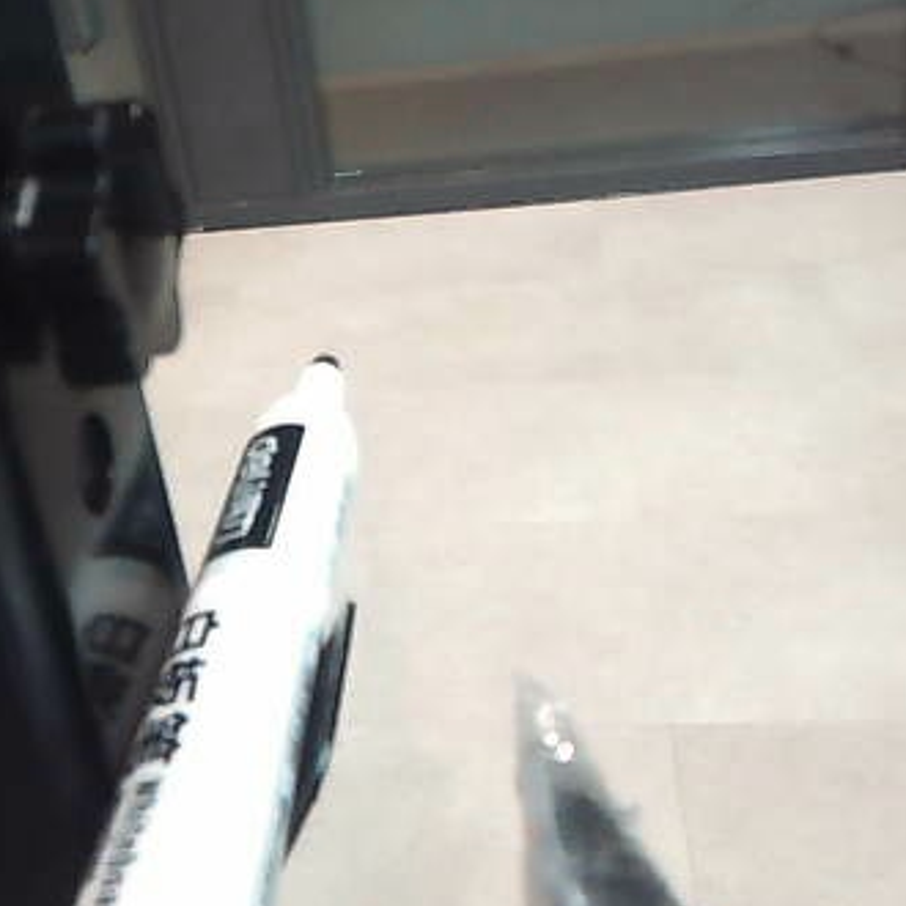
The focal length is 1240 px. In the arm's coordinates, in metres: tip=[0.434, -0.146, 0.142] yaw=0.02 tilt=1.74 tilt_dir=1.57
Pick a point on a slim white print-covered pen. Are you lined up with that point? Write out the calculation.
Slim white print-covered pen: pixel (231, 723)
Where the gripper would land if lowered vertically: (204, 828)
Gap right in the picture ≈ 0.001 m
Gap up in the picture ≈ 0.012 m
Picture right, in the arm's axes = (cos(yaw), sin(yaw)) = (cos(0.02), sin(0.02)) = (1.000, 0.020)
Picture up, in the arm's axes = (-sin(yaw), cos(yaw)) = (-0.020, 1.000)
Move = gap right × picture right + gap up × picture up = 0.001 × (1.000, 0.020) + 0.012 × (-0.020, 1.000) = (0.001, 0.012) m
Goal = tip + move = (0.434, -0.146) + (0.001, 0.012) = (0.435, -0.134) m
Distance to move = √(0.001² + 0.012²) = 0.012 m
Lined up (within 0.02 m)? 0.012 < 0.02, so yes
